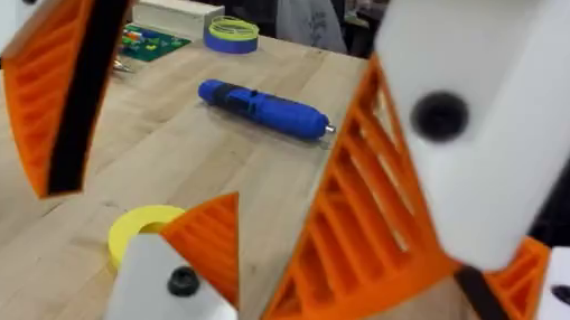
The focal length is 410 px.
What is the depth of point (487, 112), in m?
0.10
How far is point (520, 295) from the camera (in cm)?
15.9
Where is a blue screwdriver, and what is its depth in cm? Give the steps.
Position in the image: (287, 115)
Endpoints: (262, 124), (272, 95)
Apparent size = sqrt((272 - 262)**2 + (124 - 95)**2) = 31 px
Real size ~ 4.5 cm
Depth = focal length * real size / apparent size = 410 * 4.5 / 31 = 59.5 cm
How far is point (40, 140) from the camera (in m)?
0.17
